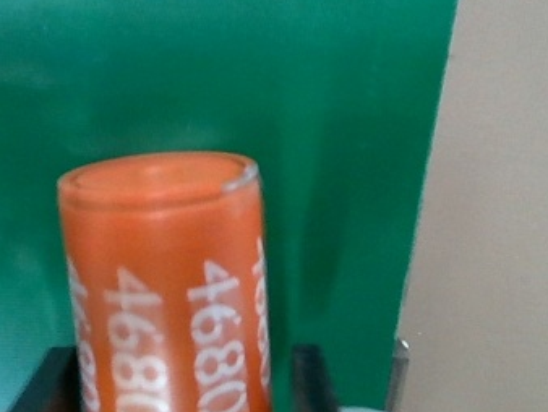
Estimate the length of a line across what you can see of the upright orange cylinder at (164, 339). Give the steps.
Actual span ≈ 4.0 cm
Endpoints: (77, 344), (267, 334)
Span in the image = √((267 − 77)² + (344 − 334)²) = 190 px
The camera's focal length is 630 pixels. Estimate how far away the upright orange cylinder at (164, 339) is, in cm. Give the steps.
Depth = focal length × actual span / span in the image = 630 × 4.0 / 190 = 13.3 cm
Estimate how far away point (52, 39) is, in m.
0.15
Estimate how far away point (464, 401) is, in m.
0.27
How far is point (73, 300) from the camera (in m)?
0.13
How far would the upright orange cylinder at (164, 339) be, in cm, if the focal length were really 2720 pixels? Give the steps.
Depth = focal length × actual span / span in the image = 2720 × 4.0 / 190 = 57.3 cm
